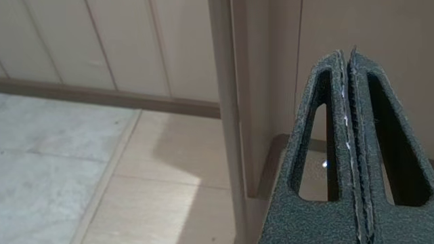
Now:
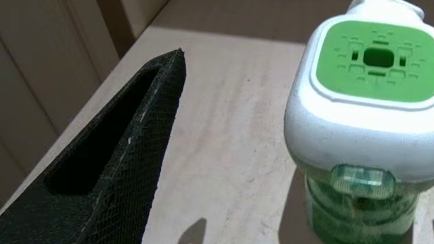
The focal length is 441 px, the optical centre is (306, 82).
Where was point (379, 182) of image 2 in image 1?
out of view
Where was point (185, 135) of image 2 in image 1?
out of view
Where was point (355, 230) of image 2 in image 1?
out of view
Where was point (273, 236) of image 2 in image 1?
out of view
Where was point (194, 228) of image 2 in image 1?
out of view
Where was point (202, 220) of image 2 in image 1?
out of view
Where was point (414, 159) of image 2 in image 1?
out of view
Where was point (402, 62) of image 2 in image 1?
out of view
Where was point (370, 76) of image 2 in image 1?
out of view
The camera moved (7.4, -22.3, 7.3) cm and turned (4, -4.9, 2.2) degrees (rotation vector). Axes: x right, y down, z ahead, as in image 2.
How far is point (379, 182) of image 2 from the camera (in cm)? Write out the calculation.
In image 1: out of view, so can't triangulate
Depth by eye: about 11.7 cm
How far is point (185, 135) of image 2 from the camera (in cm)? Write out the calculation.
In image 1: out of view, so can't triangulate
Depth by eye: about 21.4 cm
